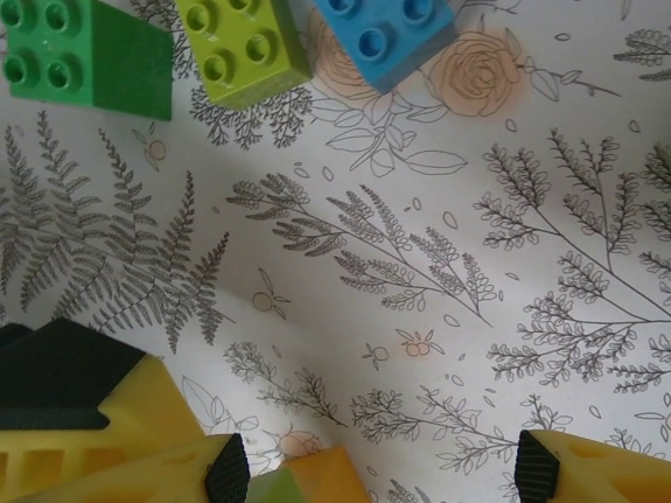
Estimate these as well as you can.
Suppose the lime brick at [239, 47] is centered in the frame; which way should the camera turn to center the blue brick at [385, 35] instead, right or left?
a: left
b: right
b
If a person looks straight into the lens, is the green brick at [82, 53] on their left side relative to the blue brick at [385, 35]?
a: yes
b: no
b
If a tape measure were stretched from the lime brick at [239, 47] to the green brick at [82, 53], which way would it unroll in the image, right or left?
a: right
b: left
b
